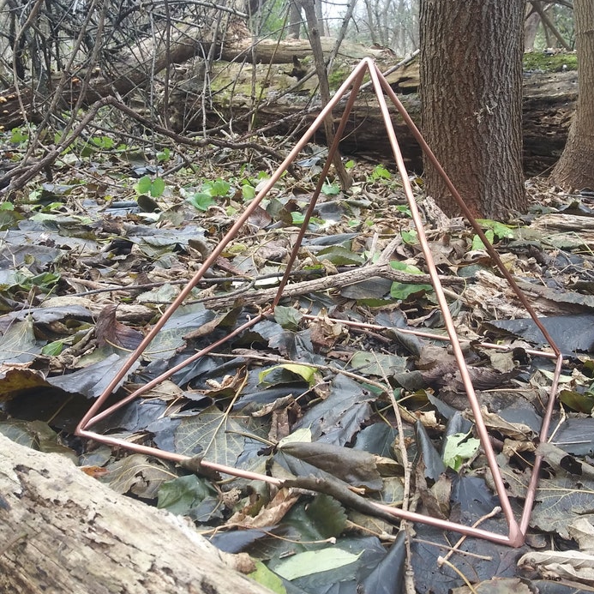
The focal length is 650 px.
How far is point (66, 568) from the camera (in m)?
0.321
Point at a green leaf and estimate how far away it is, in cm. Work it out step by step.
Position in the image: (315, 562)
Opposite edges: (277, 570), (360, 553)
Apparent size = √((360 − 277)² + (570 − 553)²) = 85 px
Real size ≈ 5.2 cm
Depth = focal length × real size / apparent size = 650 × 5.2 / 85 = 39.8 cm
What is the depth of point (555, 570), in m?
0.397
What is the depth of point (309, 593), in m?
0.379
